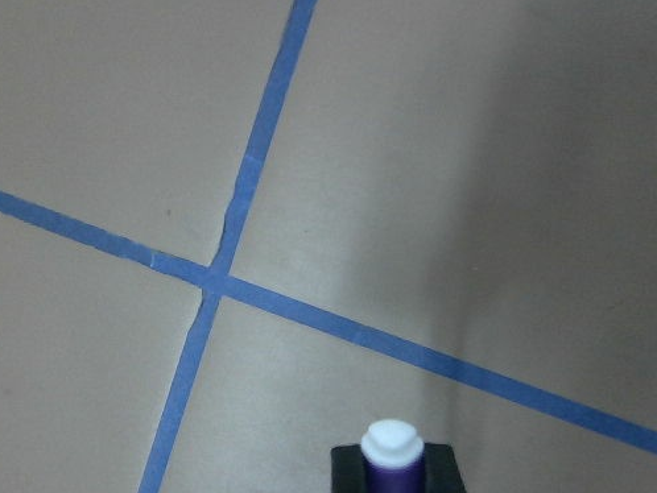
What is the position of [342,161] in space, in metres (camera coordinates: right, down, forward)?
(0.006, -0.038, 0.271)

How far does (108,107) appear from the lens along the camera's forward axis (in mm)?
283

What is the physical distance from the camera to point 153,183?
0.284 m

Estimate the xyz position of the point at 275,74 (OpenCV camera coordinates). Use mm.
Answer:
(-23, -75, 271)

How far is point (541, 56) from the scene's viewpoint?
0.255 meters

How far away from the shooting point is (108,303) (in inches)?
11.57

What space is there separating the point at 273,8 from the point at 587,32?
13.2 cm

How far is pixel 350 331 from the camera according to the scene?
0.279 metres

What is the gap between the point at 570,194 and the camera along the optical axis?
25.9cm

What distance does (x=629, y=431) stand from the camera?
26.7 cm

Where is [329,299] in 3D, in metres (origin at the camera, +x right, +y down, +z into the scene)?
(0.000, 0.024, 0.279)

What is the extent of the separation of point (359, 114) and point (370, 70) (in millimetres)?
19

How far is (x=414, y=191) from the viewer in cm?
26.8

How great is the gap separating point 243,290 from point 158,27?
12.3cm

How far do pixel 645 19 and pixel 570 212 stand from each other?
83 millimetres

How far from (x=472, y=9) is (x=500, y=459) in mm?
198

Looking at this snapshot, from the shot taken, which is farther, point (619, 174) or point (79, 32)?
point (79, 32)

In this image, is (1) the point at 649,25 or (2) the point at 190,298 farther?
(2) the point at 190,298

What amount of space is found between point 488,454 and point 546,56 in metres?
0.177

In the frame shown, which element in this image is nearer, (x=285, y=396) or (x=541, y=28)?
(x=541, y=28)

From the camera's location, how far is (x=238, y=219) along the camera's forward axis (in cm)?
28.1
